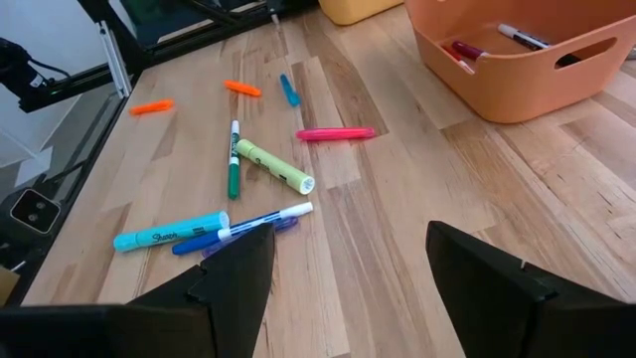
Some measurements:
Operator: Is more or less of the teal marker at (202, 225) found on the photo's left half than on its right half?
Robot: More.
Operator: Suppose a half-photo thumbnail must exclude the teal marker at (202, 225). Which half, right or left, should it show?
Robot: Right.
